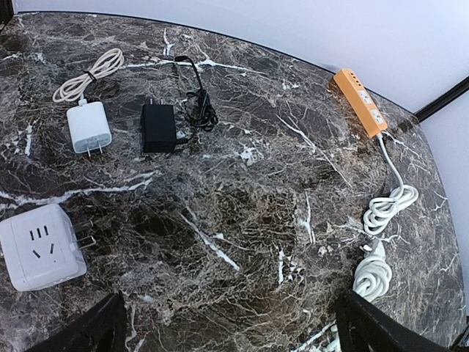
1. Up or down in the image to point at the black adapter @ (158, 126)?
up
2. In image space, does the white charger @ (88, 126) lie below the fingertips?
no
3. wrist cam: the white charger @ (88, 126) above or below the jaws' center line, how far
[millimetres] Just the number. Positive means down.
-43
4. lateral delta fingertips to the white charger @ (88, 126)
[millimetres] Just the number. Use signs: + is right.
-143
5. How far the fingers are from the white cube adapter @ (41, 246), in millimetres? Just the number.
146
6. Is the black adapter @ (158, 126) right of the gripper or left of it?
left
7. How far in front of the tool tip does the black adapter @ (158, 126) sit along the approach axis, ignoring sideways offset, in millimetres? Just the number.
191
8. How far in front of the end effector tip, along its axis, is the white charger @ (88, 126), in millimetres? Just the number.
159
